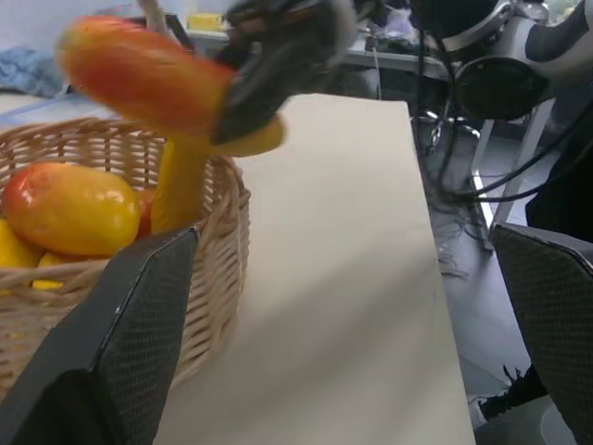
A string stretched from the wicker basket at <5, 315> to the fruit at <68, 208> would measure 9 cm.
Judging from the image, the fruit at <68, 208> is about 9 cm long.
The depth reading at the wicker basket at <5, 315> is 18 cm.
